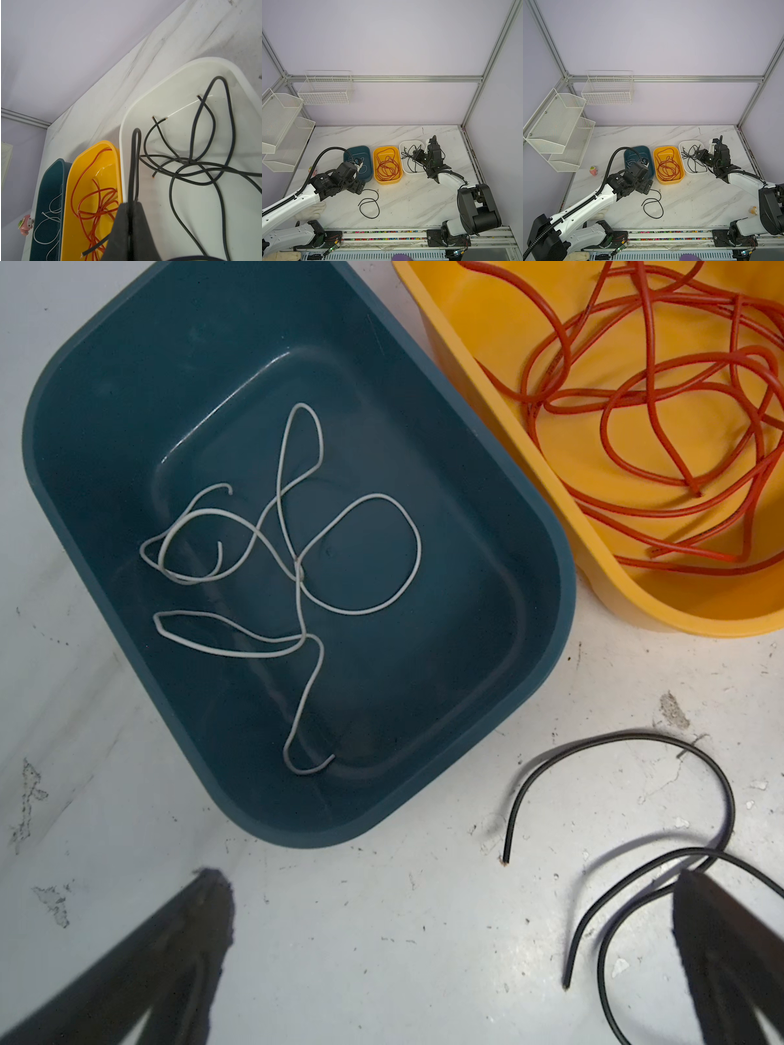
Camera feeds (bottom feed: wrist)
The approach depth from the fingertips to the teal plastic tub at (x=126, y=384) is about 192 millimetres.
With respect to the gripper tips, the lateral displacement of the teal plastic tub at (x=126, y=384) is 162 millimetres left.
